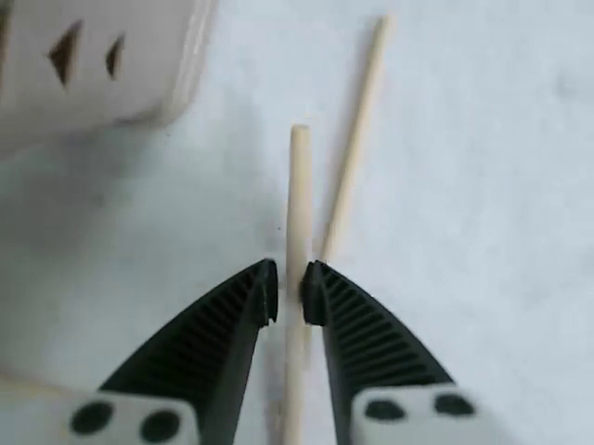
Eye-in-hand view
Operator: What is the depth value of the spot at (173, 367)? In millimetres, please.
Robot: 89 mm
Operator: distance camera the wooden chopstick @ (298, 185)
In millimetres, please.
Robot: 137 mm
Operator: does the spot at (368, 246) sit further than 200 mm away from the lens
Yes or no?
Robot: No
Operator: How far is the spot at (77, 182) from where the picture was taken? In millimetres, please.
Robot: 143 mm
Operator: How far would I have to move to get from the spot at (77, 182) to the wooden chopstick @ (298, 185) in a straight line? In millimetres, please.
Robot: 75 mm
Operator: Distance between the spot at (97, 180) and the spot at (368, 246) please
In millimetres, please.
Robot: 95 mm
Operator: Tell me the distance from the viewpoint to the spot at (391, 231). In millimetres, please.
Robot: 141 mm
